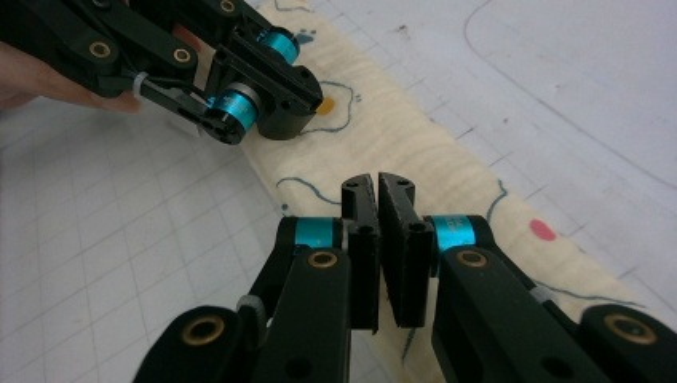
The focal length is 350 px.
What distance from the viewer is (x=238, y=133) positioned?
0.403 ft

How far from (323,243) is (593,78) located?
0.153 meters

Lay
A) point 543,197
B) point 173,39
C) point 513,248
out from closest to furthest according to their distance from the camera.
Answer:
point 513,248 → point 173,39 → point 543,197

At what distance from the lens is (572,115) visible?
0.483 feet

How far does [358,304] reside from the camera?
77mm

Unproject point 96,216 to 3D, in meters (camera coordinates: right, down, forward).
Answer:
(-0.129, 0.013, 0.183)

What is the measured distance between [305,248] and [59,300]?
157 millimetres

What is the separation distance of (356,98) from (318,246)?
9.2 centimetres

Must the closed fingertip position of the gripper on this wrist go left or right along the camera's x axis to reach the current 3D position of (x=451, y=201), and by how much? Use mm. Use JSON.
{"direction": "right", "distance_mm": 25}

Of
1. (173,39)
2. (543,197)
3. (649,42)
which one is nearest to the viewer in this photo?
(173,39)

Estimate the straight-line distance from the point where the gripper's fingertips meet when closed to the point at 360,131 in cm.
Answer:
3.7

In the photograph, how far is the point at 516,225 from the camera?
94mm

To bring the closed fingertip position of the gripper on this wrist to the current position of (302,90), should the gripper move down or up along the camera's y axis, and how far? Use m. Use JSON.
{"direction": "up", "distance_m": 0.044}

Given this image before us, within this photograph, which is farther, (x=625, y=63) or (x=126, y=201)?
(x=126, y=201)

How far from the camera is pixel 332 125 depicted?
5.97 inches

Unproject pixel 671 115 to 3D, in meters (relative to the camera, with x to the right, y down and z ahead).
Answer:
(0.133, -0.030, 0.138)

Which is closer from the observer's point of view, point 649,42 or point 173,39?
point 173,39

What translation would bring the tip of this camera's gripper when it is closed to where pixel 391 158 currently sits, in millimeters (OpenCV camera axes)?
(10, -18, 10)

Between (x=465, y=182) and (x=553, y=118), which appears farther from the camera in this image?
(x=553, y=118)

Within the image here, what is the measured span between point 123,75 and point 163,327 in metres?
0.101

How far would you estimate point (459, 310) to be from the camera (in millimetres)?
60

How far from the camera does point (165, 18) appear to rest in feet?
0.427

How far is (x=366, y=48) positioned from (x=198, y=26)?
0.097 metres

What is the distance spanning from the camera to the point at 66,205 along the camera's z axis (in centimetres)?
19.3

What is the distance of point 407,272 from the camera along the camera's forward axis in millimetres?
75

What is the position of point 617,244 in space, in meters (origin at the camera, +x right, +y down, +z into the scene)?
(0.098, 0.019, 0.120)

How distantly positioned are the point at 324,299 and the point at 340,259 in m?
0.011
